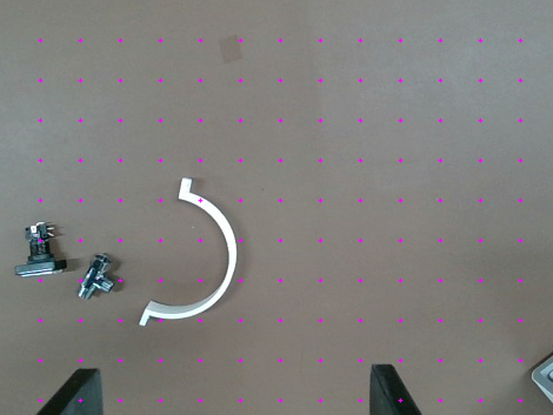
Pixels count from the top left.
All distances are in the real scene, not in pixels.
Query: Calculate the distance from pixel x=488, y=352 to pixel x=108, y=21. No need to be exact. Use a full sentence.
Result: The segment joining pixel x=488, y=352 and pixel x=108, y=21 has a length of 0.63 meters.
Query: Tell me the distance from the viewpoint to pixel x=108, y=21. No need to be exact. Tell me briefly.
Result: The camera is separated from pixel x=108, y=21 by 0.54 meters.
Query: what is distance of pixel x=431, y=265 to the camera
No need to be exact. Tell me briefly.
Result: The distance from the camera to pixel x=431, y=265 is 0.58 meters.
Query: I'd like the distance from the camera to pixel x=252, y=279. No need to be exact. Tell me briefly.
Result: The camera is separated from pixel x=252, y=279 by 0.58 meters.
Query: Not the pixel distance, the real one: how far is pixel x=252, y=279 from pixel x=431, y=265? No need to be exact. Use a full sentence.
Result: The vector from pixel x=252, y=279 to pixel x=431, y=265 has a length of 0.23 meters.
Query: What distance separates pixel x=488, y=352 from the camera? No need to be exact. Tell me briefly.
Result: Measured from the camera, pixel x=488, y=352 is 0.59 meters away.
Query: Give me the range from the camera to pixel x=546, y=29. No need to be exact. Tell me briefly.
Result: By my estimate, pixel x=546, y=29 is 0.55 meters from the camera.
